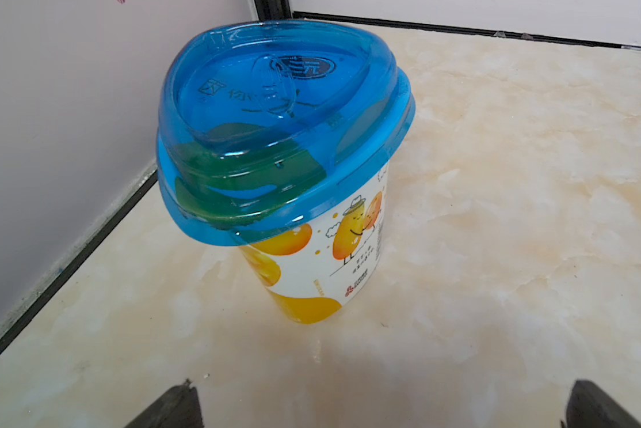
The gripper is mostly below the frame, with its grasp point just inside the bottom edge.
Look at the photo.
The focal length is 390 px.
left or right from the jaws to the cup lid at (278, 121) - left
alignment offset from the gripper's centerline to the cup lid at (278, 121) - 2.9 cm left, then 5.2 cm up
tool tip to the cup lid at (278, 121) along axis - 5.2 cm
